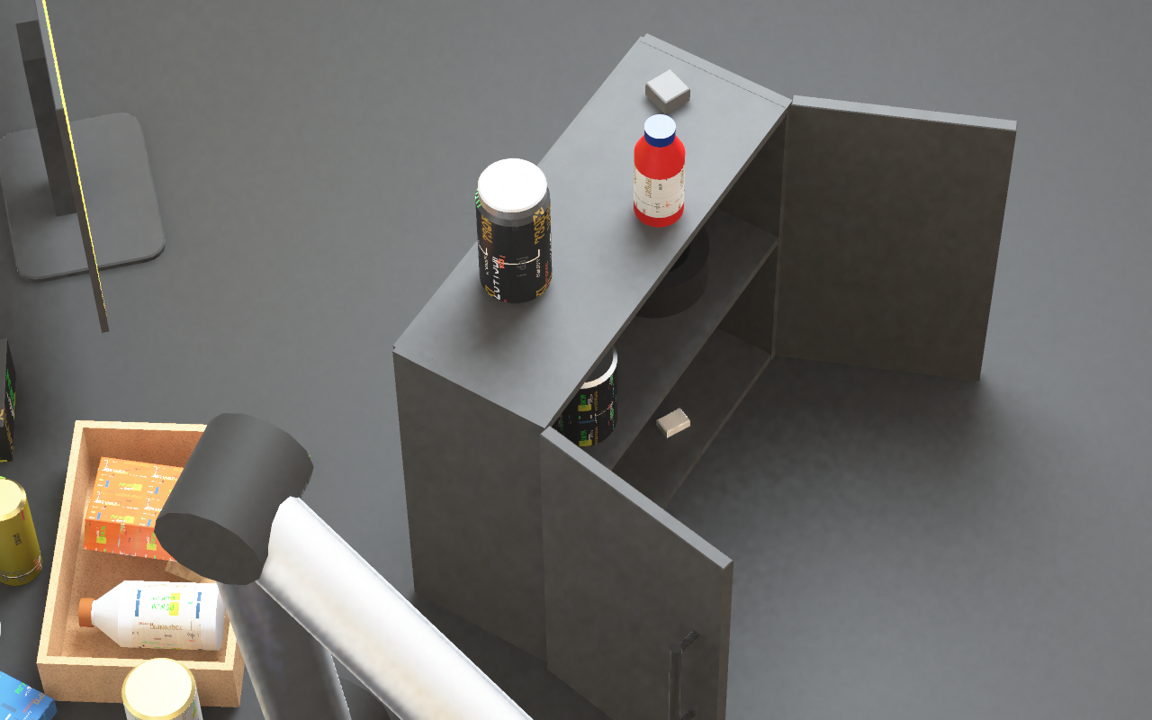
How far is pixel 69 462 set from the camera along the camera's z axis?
141.65 inches

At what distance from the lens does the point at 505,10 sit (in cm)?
406.2

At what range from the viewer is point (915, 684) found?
11.536 feet

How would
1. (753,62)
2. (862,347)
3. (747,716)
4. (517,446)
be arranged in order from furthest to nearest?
1. (753,62)
2. (862,347)
3. (747,716)
4. (517,446)

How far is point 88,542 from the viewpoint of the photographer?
3529 millimetres

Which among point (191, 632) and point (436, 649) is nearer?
point (436, 649)

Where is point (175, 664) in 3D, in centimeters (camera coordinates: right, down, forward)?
(-40.1, 30.5, 341.1)

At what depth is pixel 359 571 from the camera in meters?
2.968

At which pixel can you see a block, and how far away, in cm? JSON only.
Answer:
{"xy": [673, 422], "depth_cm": 368.1}

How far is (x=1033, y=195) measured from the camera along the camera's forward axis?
3.890m

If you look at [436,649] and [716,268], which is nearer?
[436,649]

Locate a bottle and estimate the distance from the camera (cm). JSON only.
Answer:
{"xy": [158, 615], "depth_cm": 349.6}

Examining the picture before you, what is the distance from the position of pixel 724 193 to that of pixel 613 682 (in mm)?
506

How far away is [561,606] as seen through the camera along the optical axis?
3399mm

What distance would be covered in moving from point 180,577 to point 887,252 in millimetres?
821

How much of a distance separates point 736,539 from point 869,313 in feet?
0.936

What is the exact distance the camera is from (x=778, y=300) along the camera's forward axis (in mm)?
3675

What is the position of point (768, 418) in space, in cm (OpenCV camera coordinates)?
(21.0, 6.3, 371.3)

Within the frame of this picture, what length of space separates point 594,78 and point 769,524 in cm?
65.1
